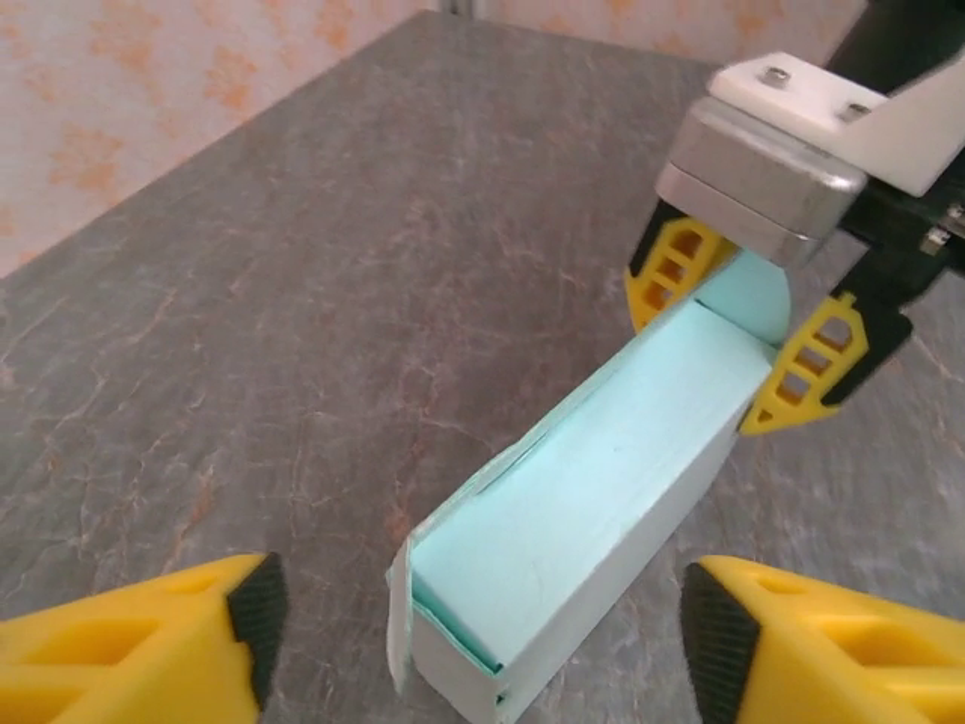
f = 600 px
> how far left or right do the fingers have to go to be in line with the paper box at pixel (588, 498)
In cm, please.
right: 3.0
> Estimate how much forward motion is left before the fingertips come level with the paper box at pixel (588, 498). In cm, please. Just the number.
6.7
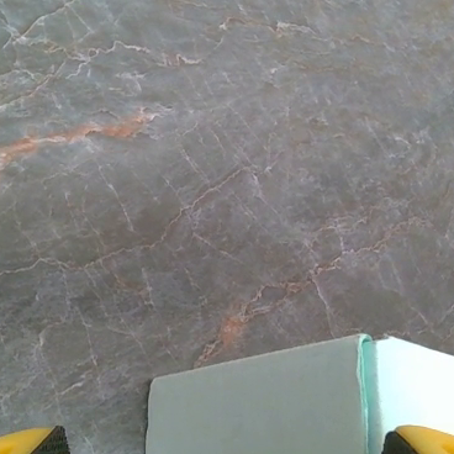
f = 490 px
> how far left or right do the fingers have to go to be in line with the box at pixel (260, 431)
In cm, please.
right: 1.0
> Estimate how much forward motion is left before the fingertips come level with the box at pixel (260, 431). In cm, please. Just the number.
2.6
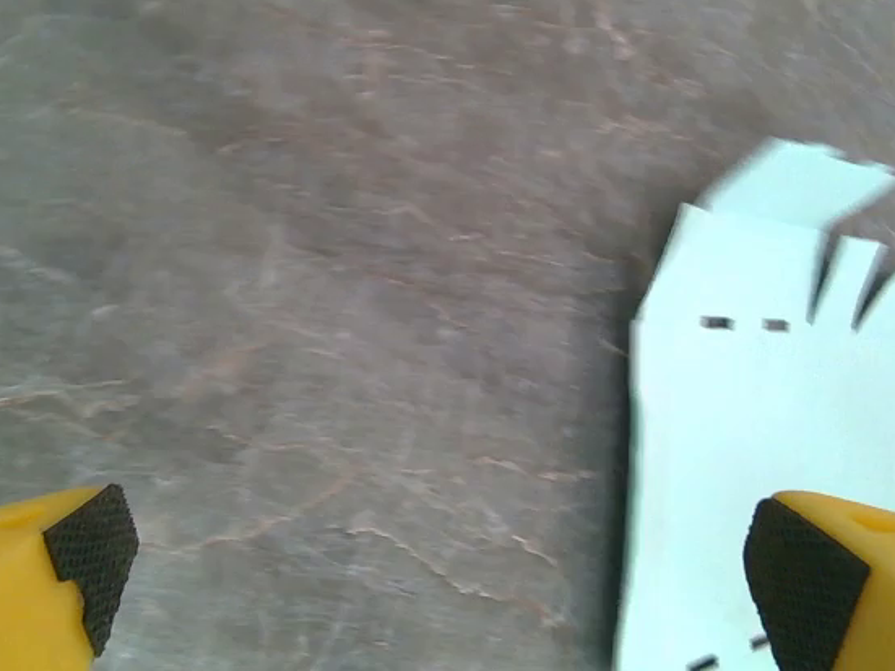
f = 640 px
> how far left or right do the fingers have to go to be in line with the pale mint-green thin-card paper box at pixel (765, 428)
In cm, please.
right: 15.2
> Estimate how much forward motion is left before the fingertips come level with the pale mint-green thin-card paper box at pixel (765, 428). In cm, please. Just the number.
17.0
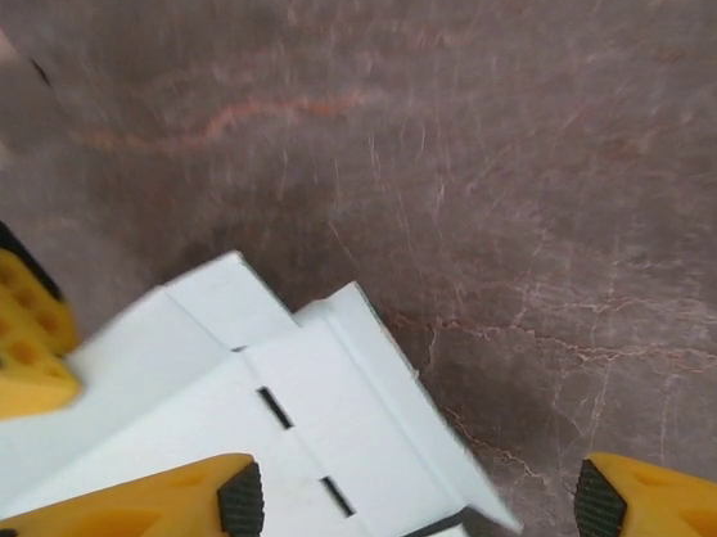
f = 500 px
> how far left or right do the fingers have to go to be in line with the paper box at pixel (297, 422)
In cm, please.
left: 4.8
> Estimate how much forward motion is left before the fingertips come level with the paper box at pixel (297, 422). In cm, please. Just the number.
8.9
